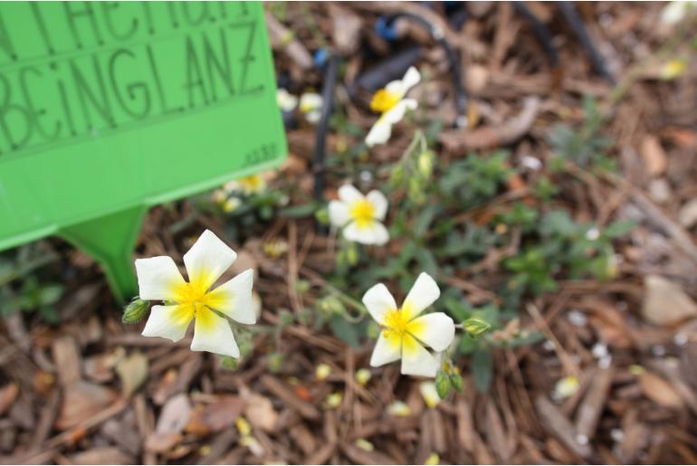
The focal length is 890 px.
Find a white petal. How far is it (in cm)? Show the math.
Location: (208, 259)
Opposite edges: (195, 281), (220, 239)
Size in pixels = sqrt((220 - 195)**2 + (281 - 239)**2) = 49 px
Actual size ~ 1.3 cm
Distance from the camera = focal length * actual size / size in pixels = 890 * 1.3 / 49 = 23.6 cm
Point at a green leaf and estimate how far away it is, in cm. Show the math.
Location: (482, 369)
Opposite edges: (482, 348), (482, 392)
Size in pixels = 392 - 348 = 44 px
Actual size ~ 1.5 cm
Distance from the camera = focal length * actual size / size in pixels = 890 * 1.5 / 44 = 30.3 cm
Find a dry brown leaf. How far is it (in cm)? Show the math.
Location: (82, 404)
Opposite edges: (55, 422), (108, 388)
Size in pixels = sqrt((108 - 55)**2 + (422 - 388)**2) = 63 px
Actual size ~ 2.2 cm
Distance from the camera = focal length * actual size / size in pixels = 890 * 2.2 / 63 = 31.1 cm
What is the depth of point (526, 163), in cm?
38.6
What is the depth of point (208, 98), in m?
0.290
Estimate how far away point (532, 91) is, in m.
0.419
